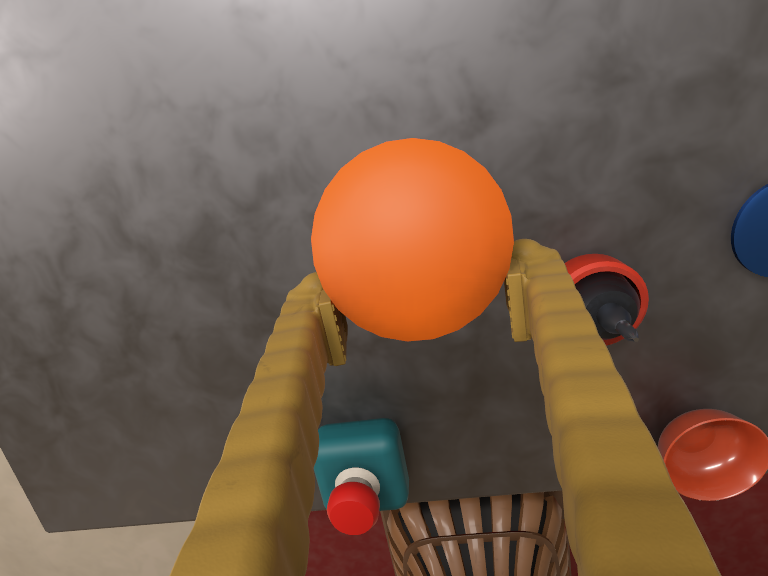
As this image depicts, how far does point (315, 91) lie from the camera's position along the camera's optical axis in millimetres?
449

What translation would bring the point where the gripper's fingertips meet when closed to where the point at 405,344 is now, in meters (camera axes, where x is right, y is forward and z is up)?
(0.006, 0.299, -0.064)

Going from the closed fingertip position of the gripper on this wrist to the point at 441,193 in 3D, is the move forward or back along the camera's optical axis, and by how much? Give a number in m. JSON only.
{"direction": "back", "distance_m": 0.049}

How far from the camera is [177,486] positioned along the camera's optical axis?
633mm

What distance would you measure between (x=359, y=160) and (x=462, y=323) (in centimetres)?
8.5

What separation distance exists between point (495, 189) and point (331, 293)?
8.5cm

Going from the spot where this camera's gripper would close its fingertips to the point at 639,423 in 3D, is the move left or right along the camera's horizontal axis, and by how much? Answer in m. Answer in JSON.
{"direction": "right", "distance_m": 0.033}

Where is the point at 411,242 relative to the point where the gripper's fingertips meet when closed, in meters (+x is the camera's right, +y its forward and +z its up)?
(-0.008, -0.046, 0.023)

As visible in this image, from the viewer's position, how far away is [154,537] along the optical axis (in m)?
1.850

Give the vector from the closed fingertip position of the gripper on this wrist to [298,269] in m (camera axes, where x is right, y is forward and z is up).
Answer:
(-0.119, 0.279, 0.025)

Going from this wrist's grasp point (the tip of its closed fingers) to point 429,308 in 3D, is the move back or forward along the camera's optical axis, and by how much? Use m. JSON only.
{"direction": "back", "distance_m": 0.046}

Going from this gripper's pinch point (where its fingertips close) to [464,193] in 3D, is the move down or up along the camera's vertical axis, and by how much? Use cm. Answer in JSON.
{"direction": "up", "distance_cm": 4.3}

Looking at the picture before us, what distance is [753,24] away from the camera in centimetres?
40.1

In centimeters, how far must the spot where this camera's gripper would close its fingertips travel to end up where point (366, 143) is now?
27.8

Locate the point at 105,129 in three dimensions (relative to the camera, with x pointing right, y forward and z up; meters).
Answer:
(-0.301, 0.478, 0.171)

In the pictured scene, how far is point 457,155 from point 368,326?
0.276ft

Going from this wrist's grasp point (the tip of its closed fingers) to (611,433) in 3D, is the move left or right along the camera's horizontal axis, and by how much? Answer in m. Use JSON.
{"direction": "right", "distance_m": 0.026}

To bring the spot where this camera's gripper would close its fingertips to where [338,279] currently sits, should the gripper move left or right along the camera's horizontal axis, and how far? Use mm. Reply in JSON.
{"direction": "left", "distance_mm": 40}

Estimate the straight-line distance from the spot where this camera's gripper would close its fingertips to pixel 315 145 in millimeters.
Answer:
294

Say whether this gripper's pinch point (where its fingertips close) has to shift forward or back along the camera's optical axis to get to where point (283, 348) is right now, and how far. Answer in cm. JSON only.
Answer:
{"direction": "back", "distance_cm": 6.7}
